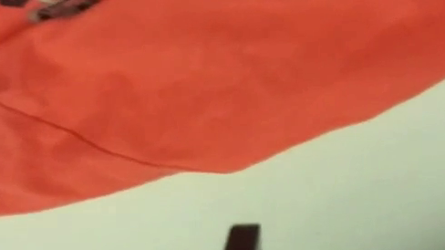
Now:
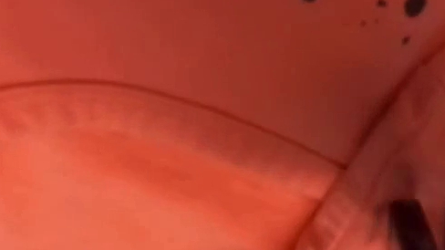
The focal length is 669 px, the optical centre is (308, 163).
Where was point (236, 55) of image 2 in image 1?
out of view
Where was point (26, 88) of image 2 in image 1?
out of view
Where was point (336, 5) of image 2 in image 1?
out of view
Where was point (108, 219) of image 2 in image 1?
out of view
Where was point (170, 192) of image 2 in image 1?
out of view
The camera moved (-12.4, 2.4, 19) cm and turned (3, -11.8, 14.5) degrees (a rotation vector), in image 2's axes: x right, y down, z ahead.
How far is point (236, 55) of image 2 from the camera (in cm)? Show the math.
Match in image 1: out of view, so can't triangulate
Depth by eye ≈ 15.6 cm
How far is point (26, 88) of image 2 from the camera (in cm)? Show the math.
Match in image 1: out of view, so can't triangulate
Depth by eye ≈ 15.6 cm
